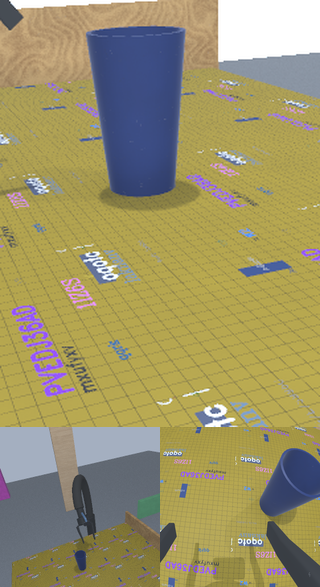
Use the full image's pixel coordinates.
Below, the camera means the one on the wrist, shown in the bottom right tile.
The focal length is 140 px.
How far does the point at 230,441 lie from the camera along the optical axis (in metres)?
0.298

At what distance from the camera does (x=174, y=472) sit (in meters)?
0.248

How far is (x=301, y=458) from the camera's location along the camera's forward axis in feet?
0.588

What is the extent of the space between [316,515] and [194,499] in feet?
0.810

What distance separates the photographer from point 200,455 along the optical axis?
10.67 inches

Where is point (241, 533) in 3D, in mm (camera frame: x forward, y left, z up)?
(234, -3, -44)

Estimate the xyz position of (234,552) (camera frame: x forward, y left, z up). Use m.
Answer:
(0.222, 0.009, -0.073)

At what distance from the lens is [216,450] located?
0.924 feet

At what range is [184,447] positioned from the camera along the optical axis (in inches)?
10.69

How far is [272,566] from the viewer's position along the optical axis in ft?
0.736

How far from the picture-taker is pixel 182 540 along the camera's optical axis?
8.34 inches

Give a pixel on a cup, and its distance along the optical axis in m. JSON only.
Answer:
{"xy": [300, 476], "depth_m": 0.203}

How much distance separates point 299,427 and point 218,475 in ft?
1.026
